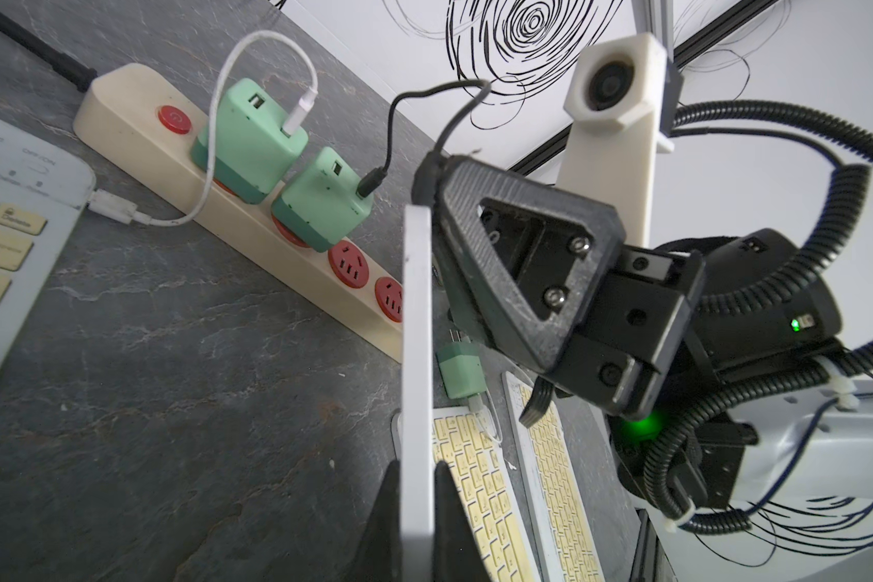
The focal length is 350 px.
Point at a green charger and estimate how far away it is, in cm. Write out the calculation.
Position in the image: (259, 152)
Opposite edges: (218, 180), (278, 104)
Apparent size = √((278 - 218)² + (180 - 104)²) = 97 px
Real size ≈ 5.0 cm
Depth = focal length × real size / apparent size = 350 × 5.0 / 97 = 18.0 cm
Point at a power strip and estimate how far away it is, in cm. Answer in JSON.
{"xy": [139, 120], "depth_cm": 17.2}
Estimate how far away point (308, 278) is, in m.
0.23
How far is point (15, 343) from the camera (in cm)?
12.6
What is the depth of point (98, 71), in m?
0.20
